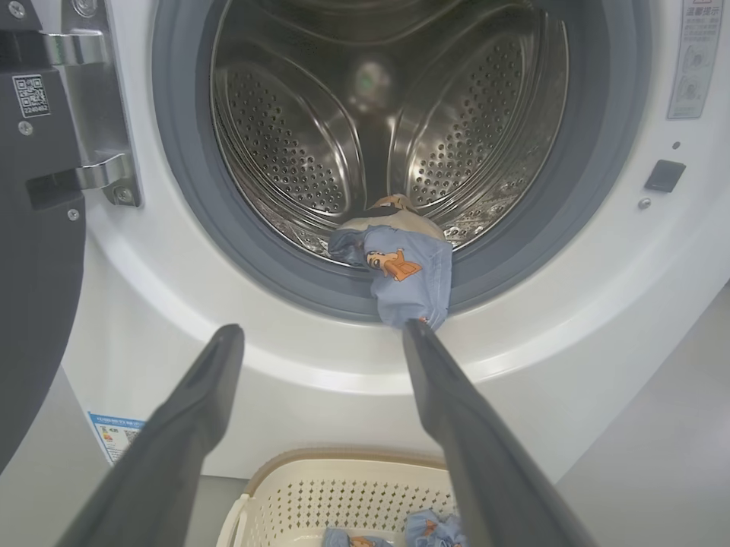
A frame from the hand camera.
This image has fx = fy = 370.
> What's the camera depth reading for the grey seal located at [414, 269]?
The camera is 13.2 inches from the grey seal located at [414, 269].
> quick check: the spot at [68, 187] or the spot at [239, 137] closer to cam?
The spot at [68, 187].
> From this vantage point, how far off is the spot at [439, 189]?
That's 26.8 inches.
> In this picture, how far from the camera is the spot at [52, 209]?
Depth: 8.3 inches.
> Need to know if the spot at [429, 397] is further from the camera than the spot at [320, 307]. Answer yes or no.
No.
> Report the depth value at the spot at [728, 215].
Approximately 11.5 inches.
